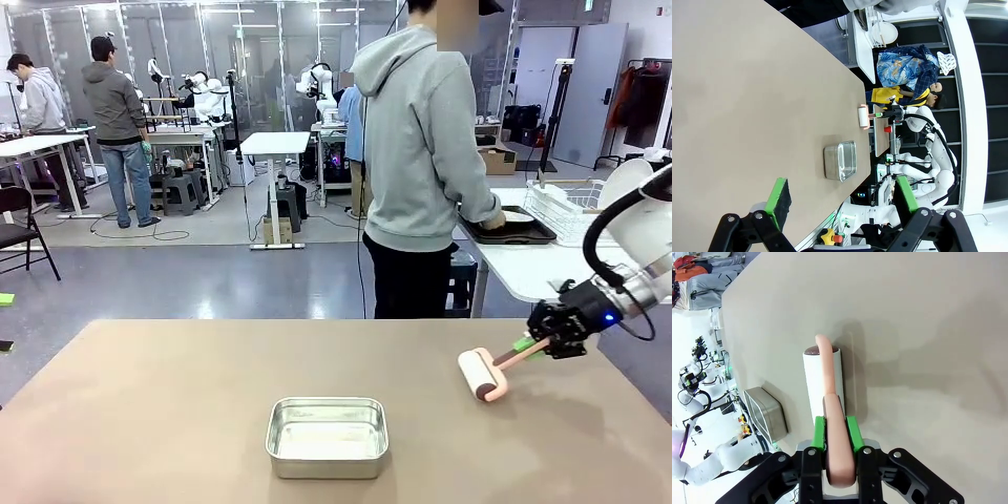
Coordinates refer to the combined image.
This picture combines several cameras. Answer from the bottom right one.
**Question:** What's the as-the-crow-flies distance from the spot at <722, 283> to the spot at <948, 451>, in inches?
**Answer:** About 68.2 in apart.

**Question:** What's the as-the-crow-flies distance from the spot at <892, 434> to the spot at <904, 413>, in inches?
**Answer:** About 1.4 in apart.

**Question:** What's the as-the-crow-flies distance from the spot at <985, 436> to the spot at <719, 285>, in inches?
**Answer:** About 68.7 in apart.

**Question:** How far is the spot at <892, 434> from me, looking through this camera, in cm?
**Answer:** I'd say 21.5 cm.

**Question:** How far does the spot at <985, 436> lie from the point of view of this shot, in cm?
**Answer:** Looks like 12.9 cm.

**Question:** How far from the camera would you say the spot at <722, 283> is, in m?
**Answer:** The depth is 1.199 m.

